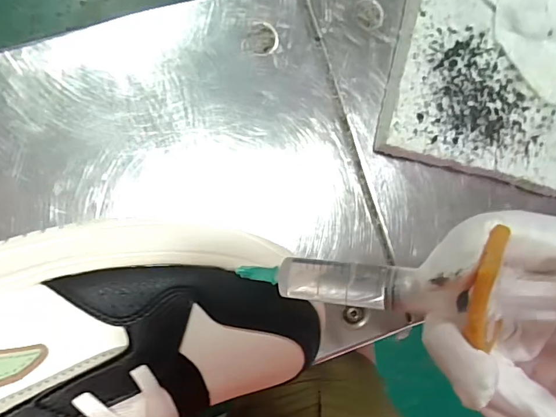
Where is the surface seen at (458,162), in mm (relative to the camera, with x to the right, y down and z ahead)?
(113, -26, 294)

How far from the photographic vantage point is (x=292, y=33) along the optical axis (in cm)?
30.3

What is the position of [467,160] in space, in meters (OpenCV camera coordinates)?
(0.118, -0.027, 0.294)

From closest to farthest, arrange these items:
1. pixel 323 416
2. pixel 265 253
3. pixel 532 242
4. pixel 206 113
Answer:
pixel 532 242, pixel 265 253, pixel 206 113, pixel 323 416

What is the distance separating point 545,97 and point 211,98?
212mm

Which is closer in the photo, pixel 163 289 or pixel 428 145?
pixel 163 289

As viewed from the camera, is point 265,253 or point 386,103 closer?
point 265,253

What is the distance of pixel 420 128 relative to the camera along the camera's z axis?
0.29 metres

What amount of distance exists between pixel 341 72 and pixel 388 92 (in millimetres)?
33

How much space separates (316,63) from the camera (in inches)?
11.97

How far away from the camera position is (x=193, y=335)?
7.12 inches

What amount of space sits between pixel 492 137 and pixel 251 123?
15.2cm

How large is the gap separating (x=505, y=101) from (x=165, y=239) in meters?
0.24

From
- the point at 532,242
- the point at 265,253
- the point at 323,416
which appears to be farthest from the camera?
the point at 323,416

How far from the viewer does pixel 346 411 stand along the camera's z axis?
0.43m

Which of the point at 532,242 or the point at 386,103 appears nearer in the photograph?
the point at 532,242

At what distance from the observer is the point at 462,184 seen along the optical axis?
0.31 m

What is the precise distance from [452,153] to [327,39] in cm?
10.7

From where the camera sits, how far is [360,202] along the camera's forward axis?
29.6 centimetres

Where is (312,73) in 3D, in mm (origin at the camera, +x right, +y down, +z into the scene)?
(21, -83, 302)

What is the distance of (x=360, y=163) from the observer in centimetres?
30.1

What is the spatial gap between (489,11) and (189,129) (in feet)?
0.66

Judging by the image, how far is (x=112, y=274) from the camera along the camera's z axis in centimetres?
18.1
